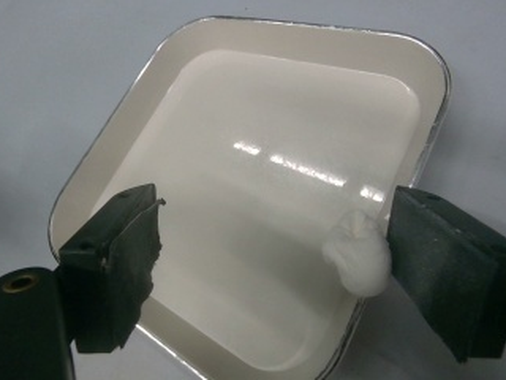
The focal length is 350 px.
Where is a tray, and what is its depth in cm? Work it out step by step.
Pixel: (274, 121)
Endpoints: (170, 348), (306, 26)
Size in pixels = √((306 − 170)² + (348 − 26)²) = 350 px
Physical size ≈ 15.1 cm
Depth = focal length × physical size ÷ size in pixels = 350 × 15.1 ÷ 350 = 15.1 cm
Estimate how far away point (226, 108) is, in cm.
18.1
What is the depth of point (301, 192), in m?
0.15
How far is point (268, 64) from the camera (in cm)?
18.3
